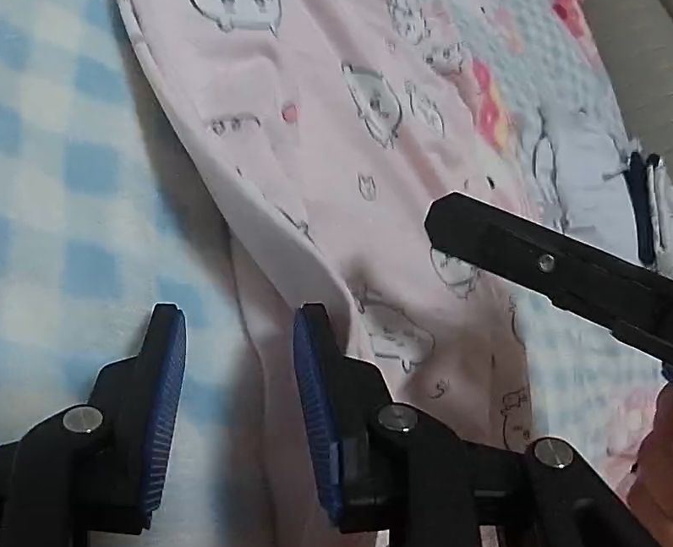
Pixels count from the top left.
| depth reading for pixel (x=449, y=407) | 22 cm |
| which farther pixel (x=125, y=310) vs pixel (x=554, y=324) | Pixel (x=554, y=324) |
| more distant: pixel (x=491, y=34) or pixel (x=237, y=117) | Pixel (x=491, y=34) |
